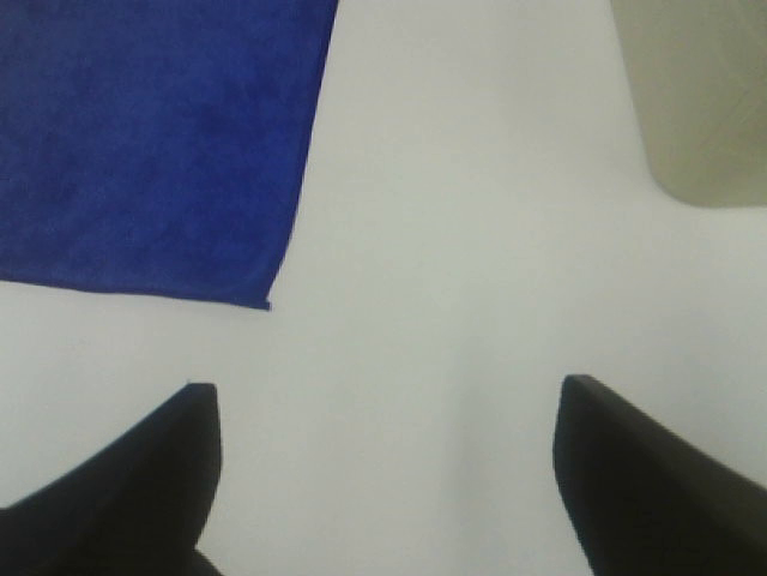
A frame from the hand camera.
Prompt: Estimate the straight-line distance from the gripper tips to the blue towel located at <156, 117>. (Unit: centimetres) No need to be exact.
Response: Around 31 cm

